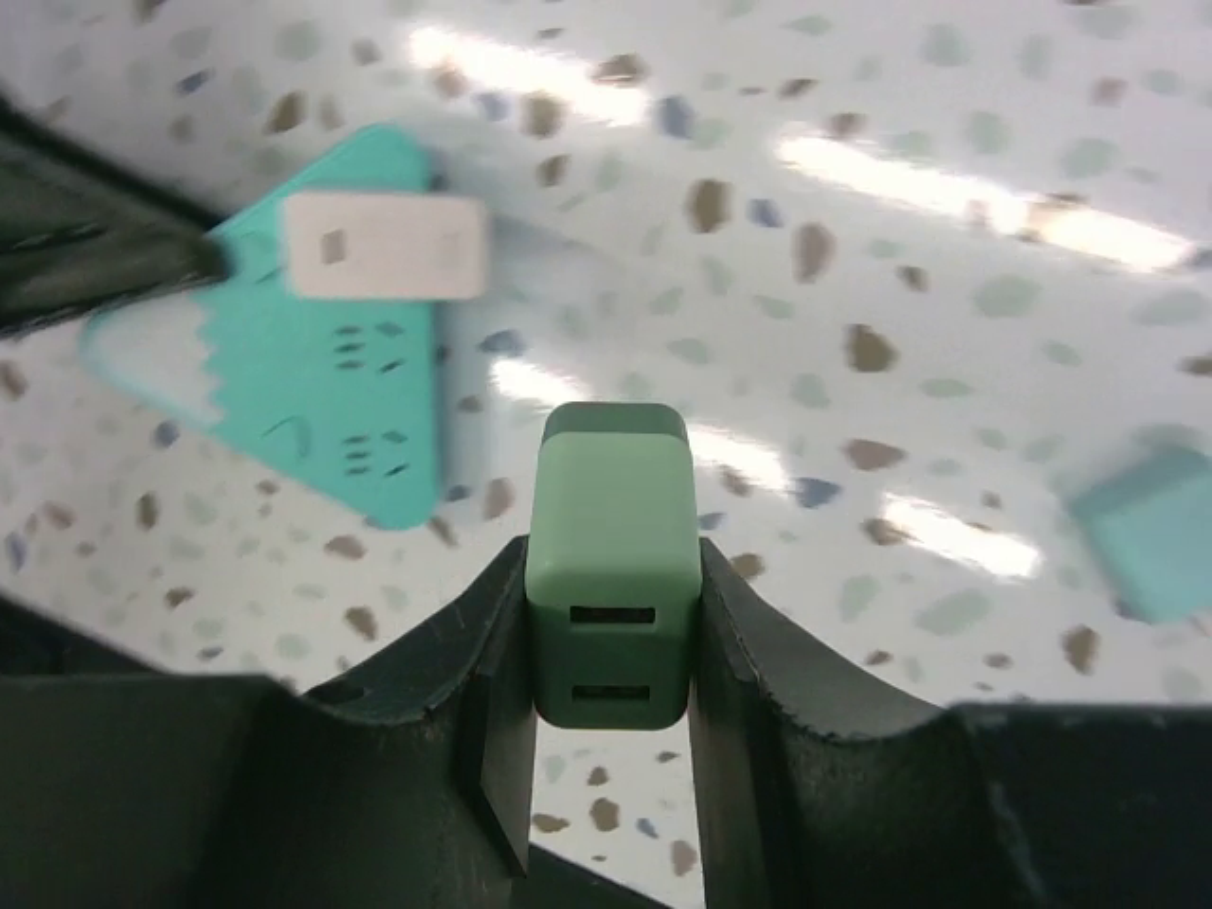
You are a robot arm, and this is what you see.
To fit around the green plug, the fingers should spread 25 mm.
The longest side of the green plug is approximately 56 mm.
